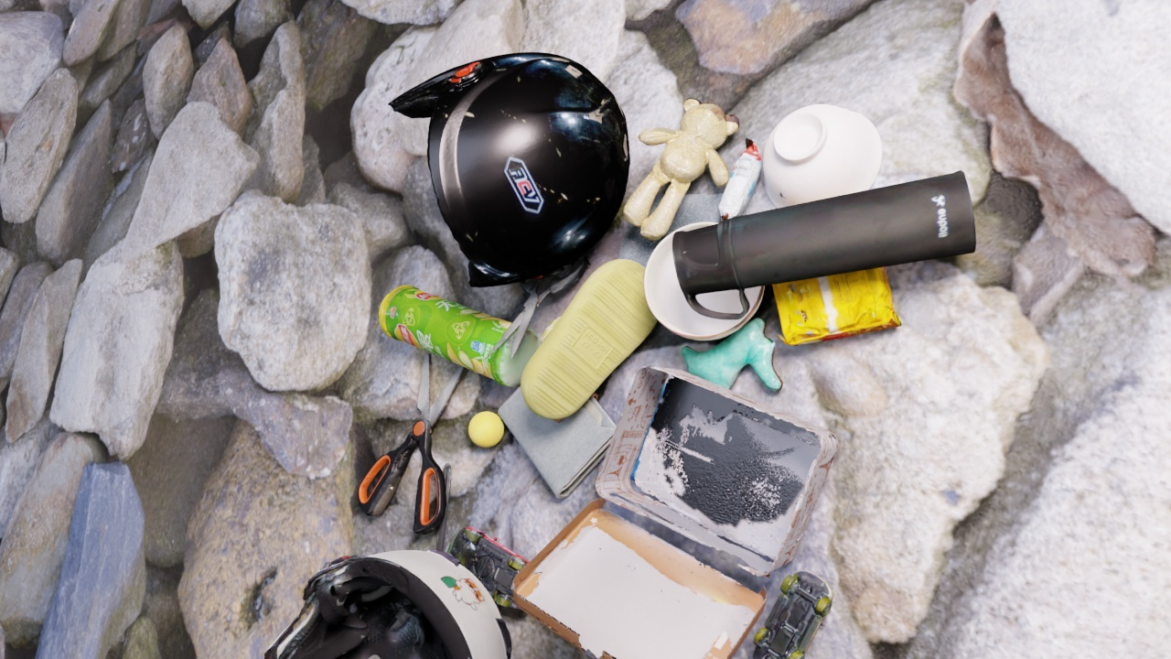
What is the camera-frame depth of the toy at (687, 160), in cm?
87.7
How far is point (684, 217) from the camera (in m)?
0.887
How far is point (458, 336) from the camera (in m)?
0.958
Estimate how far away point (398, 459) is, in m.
1.002
